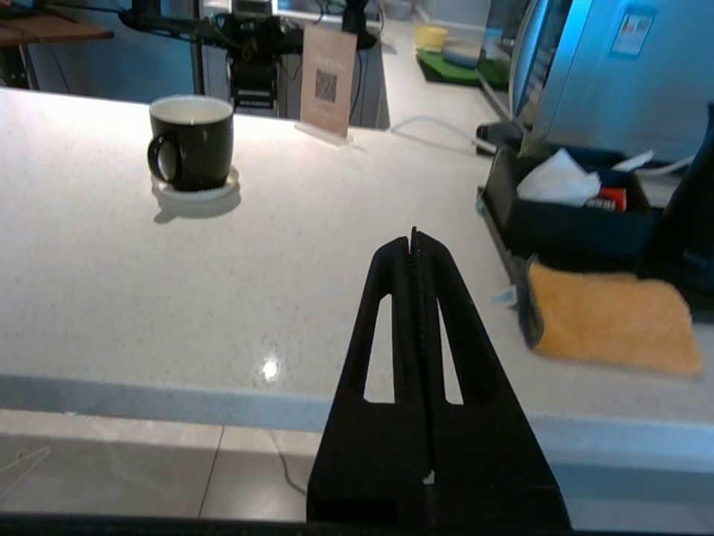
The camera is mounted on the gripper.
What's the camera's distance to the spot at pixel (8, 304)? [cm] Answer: 40.2 cm
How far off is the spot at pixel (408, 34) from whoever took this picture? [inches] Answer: 59.9 in
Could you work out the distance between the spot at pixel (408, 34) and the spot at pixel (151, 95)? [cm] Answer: 92.2 cm
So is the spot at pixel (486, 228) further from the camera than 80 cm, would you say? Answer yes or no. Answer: no
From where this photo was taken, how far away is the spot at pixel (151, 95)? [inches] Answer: 67.4 in
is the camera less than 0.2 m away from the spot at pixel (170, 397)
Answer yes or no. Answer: no
